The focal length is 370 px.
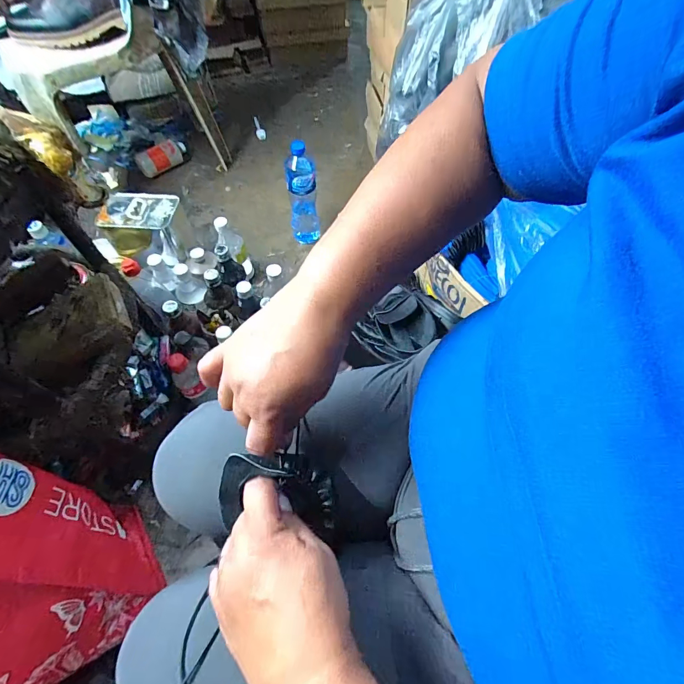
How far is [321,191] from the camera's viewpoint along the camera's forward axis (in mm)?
1294

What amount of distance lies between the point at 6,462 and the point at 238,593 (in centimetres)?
40.6

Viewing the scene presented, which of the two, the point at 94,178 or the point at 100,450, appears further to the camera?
the point at 100,450

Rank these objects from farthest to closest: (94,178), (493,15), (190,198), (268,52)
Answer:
(268,52) > (190,198) > (493,15) > (94,178)

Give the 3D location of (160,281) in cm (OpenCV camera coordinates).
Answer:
(-38.6, -12.9, 79.6)

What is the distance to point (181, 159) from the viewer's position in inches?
47.38

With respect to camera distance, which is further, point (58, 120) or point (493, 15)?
point (58, 120)

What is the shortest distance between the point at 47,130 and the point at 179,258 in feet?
1.480

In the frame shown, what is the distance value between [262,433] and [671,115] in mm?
264

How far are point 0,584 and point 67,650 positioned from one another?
158 mm

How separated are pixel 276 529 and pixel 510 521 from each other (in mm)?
140

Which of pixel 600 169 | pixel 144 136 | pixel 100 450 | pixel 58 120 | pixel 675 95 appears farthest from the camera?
pixel 144 136

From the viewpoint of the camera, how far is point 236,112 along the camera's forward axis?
4.900 feet

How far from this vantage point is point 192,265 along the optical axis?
833 mm

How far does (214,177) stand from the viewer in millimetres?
1204

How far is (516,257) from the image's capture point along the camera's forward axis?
2.173 ft

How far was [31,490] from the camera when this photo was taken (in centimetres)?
46.6

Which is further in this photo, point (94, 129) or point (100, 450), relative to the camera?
point (94, 129)

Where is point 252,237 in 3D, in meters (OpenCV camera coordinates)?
(-0.252, -0.294, 1.056)

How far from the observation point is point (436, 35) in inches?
23.71

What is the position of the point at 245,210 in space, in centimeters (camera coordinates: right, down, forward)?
(-28.6, -39.0, 111.2)

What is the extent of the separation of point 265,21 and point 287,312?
5.539 feet

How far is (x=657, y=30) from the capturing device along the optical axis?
15.4 centimetres
